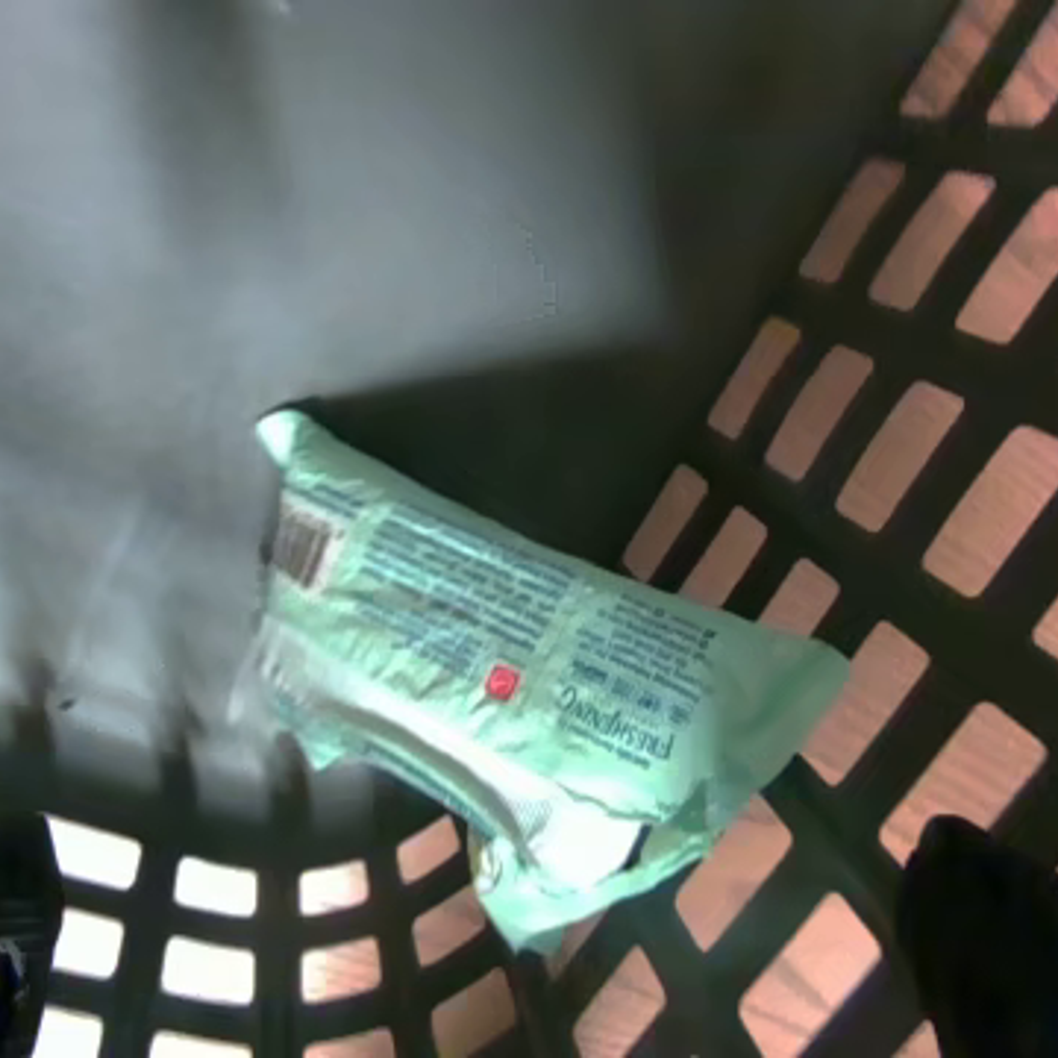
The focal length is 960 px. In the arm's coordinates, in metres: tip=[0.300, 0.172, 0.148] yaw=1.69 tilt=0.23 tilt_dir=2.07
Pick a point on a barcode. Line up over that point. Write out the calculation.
Barcode: at (307, 533)
Where the gripper would land: (358, 524)
Gap right in the image ≈ -0.011 m
Gap up in the image ≈ -0.004 m
Image right, in the arm's axes = (cos(yaw), sin(yaw)) = (cos(1.69), sin(1.69)) = (-0.119, 0.993)
Image up, in the arm's axes = (-sin(yaw), cos(yaw)) = (-0.993, -0.119)
Move = gap right × image right + gap up × image up = -0.011 × (-0.119, 0.993) + (-0.004) × (-0.993, -0.119) = (0.005, -0.010) m
New position = tip + move = (0.300, 0.172) + (0.005, -0.010) = (0.305, 0.162) m
Length of the move = √(0.005² + (-0.010)²) = 0.011 m
Lined up to begin with (within 0.02 m)? 0.011 < 0.02, so yes
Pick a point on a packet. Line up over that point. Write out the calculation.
Packet: at (574, 703)
Where the gripper would land: (358, 524)
Gap right in the image ≈ 0.033 m
Gap up in the image ≈ -0.024 m
Image right, in the arm's axes = (cos(yaw), sin(yaw)) = (cos(1.69), sin(1.69)) = (-0.119, 0.993)
Image up, in the arm's axes = (-sin(yaw), cos(yaw)) = (-0.993, -0.119)
Move = gap right × image right + gap up × image up = 0.033 × (-0.119, 0.993) + (-0.024) × (-0.993, -0.119) = (0.020, 0.036) m
New position = tip + move = (0.300, 0.172) + (0.020, 0.036) = (0.320, 0.208) m
Length of the move = √(0.020² + 0.036²) = 0.041 m
Lined up to begin with (within 0.02 m)? 0.041 ≥ 0.02, so no
